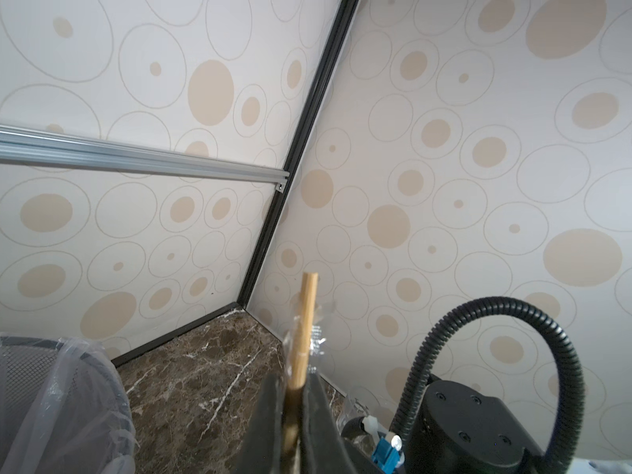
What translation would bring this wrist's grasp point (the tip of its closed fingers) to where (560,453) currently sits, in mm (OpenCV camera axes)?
(152, 68, 76)

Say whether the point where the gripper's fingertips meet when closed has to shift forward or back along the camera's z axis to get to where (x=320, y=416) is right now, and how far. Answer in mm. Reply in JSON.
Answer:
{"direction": "back", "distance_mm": 22}

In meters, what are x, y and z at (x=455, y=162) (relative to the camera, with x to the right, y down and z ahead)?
(0.307, -0.156, 0.628)

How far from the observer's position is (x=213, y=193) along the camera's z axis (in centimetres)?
59.4

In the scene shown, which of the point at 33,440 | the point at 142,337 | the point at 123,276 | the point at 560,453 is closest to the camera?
the point at 560,453

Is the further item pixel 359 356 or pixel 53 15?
pixel 359 356

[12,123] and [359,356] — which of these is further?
[359,356]

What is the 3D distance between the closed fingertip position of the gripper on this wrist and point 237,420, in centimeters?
56.8

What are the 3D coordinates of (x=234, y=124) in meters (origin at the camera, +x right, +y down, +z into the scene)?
(-0.177, -0.225, 0.551)

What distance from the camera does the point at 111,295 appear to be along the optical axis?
0.488m

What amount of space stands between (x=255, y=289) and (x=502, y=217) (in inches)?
28.04

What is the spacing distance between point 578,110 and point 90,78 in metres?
0.802

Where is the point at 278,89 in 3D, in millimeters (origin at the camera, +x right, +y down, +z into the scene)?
(-91, -325, 620)

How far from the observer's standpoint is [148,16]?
0.339 metres

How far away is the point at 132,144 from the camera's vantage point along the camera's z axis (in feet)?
1.290

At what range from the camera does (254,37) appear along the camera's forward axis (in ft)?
1.632

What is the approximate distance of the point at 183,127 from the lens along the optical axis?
45.6cm

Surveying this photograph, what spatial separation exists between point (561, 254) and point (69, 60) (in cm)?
85.5

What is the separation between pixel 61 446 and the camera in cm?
25.0

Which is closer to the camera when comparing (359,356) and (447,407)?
(447,407)

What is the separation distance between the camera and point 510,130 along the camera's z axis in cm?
58.1

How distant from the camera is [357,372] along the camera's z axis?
2.574ft

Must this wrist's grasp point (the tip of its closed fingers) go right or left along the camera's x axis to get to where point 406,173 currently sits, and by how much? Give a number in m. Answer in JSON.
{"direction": "right", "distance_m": 0.225}

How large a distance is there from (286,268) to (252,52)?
55.2 cm

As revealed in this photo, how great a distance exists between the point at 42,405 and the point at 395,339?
69.2 cm

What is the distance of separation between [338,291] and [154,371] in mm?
493

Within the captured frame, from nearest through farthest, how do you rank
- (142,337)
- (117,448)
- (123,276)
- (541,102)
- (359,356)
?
1. (117,448)
2. (123,276)
3. (541,102)
4. (142,337)
5. (359,356)
